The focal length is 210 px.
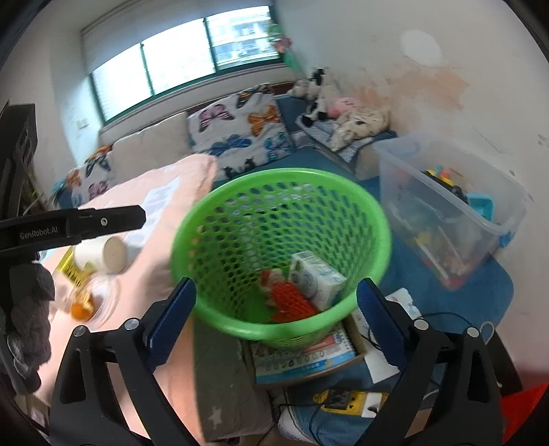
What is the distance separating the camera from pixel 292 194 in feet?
1.188

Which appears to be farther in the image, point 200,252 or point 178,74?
point 178,74

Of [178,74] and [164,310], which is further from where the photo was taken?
[178,74]

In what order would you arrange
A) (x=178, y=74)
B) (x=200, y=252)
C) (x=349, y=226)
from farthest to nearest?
(x=178, y=74), (x=349, y=226), (x=200, y=252)

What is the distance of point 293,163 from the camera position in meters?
1.153

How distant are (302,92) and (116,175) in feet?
4.375

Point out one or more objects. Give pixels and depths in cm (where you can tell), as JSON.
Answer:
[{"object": "clear storage box", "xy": [480, 220]}, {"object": "red net", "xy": [288, 302]}, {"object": "milk carton", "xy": [317, 278], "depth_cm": 35.1}, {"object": "green basket", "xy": [384, 240], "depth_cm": 20.9}]

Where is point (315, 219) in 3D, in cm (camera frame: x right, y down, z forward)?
(7.1, -0.2, 37.4)

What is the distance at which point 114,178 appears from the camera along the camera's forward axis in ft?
3.577

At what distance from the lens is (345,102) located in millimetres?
944

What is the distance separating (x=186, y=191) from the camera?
1.293 ft

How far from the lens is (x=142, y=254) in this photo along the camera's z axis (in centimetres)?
26.6

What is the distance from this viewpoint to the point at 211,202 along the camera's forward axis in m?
0.315

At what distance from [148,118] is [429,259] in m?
2.275

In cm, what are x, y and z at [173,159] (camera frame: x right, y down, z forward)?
(-60.8, -36.4, 110.8)

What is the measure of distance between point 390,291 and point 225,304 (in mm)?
383

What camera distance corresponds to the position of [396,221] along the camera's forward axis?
55.2 cm

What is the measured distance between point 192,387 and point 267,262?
333 mm
